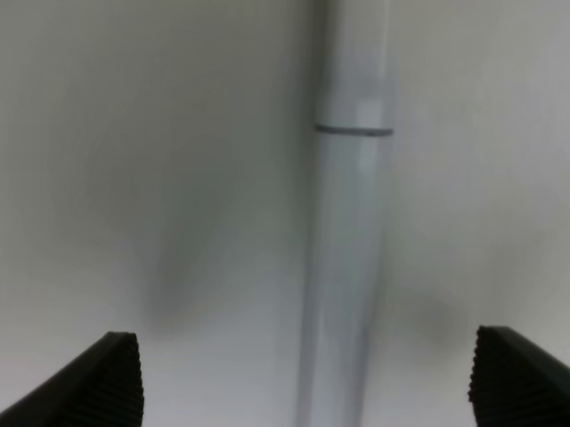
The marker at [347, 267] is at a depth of 4.8 inches.
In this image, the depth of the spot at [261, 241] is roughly 4.7 inches.
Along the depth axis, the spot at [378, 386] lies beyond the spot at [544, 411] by 1.5 inches.
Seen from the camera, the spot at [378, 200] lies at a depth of 4.6 inches.
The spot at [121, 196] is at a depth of 4.7 inches.
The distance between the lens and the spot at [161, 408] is 5.3 inches.
